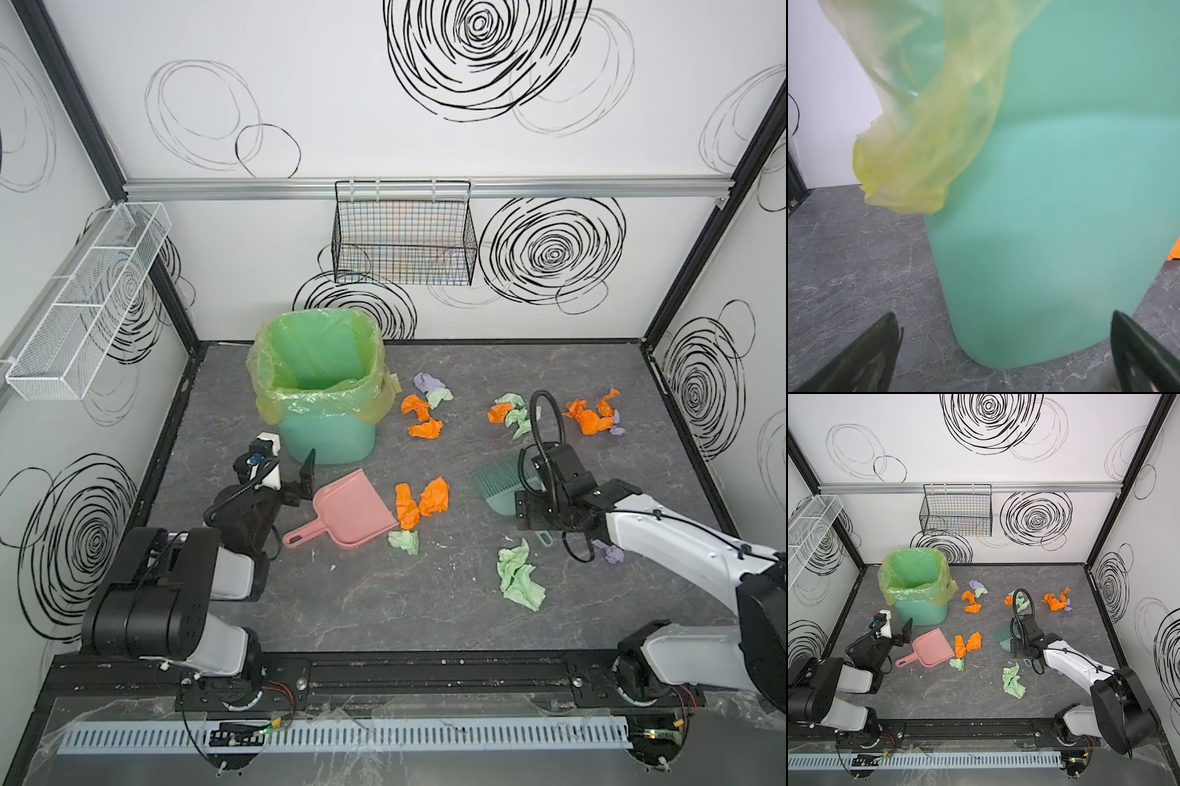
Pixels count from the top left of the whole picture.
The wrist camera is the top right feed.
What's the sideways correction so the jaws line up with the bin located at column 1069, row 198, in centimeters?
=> Approximately 2.9 cm to the right.
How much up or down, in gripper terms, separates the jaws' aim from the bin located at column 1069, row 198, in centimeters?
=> Moving 4.2 cm up aligns it.
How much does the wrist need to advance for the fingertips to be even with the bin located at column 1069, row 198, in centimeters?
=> Looks like 2.5 cm.
